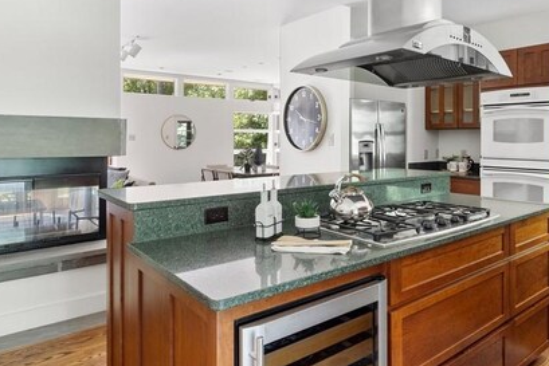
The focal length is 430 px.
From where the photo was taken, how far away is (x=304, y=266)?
1411 millimetres

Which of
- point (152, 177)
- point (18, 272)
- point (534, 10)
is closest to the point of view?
point (18, 272)

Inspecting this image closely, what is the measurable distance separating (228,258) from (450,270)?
3.09 ft

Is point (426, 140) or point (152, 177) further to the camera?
point (152, 177)

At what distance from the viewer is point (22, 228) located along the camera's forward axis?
354cm

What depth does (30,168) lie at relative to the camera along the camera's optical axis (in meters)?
3.49

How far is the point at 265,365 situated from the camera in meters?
1.26

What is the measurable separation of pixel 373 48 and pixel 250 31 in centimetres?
383

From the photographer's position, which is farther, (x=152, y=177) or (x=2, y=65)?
(x=152, y=177)

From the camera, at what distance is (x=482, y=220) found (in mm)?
1979

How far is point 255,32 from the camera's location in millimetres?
5406

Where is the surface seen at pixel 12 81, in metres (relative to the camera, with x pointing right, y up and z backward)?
(-1.90, 0.76, -3.35)

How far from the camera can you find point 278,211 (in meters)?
1.80

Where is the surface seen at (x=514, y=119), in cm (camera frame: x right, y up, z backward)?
(228, 60, -376)

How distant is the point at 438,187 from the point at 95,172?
2.77 m

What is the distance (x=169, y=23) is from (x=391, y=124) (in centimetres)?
290

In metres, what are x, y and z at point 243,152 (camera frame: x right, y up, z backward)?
(-0.69, 0.75, -10.21)

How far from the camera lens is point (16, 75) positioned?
335cm

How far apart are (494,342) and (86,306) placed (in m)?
2.98

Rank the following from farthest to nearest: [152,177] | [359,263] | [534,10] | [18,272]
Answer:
[152,177] > [534,10] > [18,272] > [359,263]

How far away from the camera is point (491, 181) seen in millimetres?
3984

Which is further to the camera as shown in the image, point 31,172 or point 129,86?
point 129,86

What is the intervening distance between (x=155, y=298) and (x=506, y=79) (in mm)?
3697
